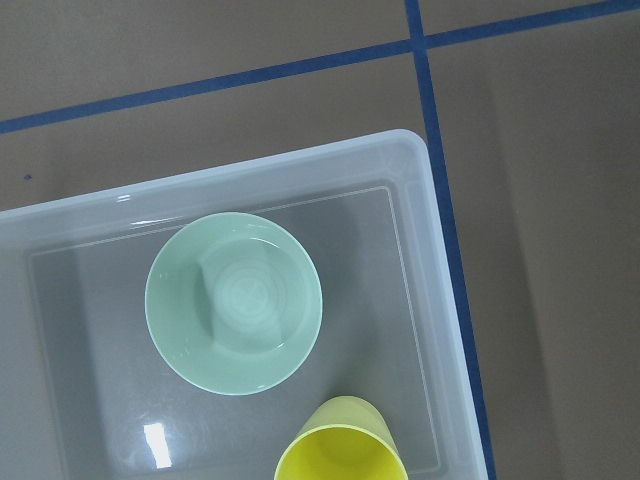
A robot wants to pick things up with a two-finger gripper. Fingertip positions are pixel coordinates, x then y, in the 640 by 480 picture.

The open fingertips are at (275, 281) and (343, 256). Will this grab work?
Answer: No

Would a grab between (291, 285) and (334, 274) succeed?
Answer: No

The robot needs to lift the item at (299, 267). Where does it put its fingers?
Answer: [[143, 344], [215, 306]]

